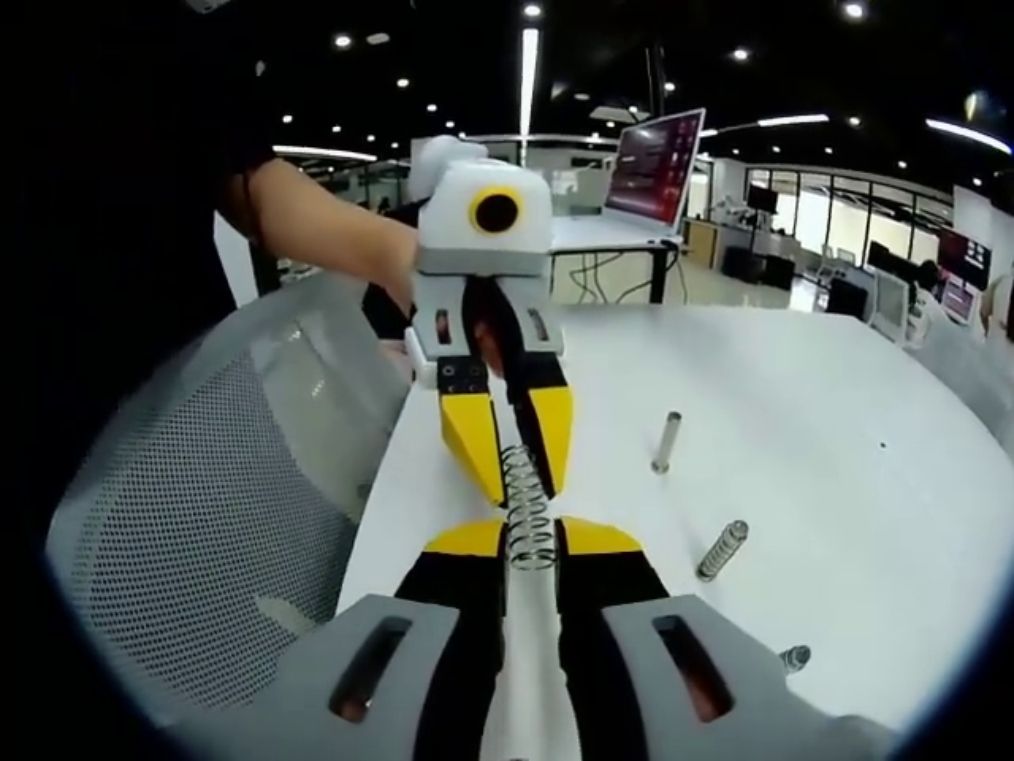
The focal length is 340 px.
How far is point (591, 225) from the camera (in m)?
0.615
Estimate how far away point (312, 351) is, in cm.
27.3
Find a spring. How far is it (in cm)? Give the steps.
Position in the image: (529, 523)
Endpoints: (507, 509), (547, 506)
Size in the image = sqrt((547 - 507)**2 + (509 - 506)**2) = 40 px
Real size ~ 1.5 cm
Distance = focal length * real size / size in the image = 340 * 1.5 / 40 = 12.8 cm
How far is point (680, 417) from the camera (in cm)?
23.6
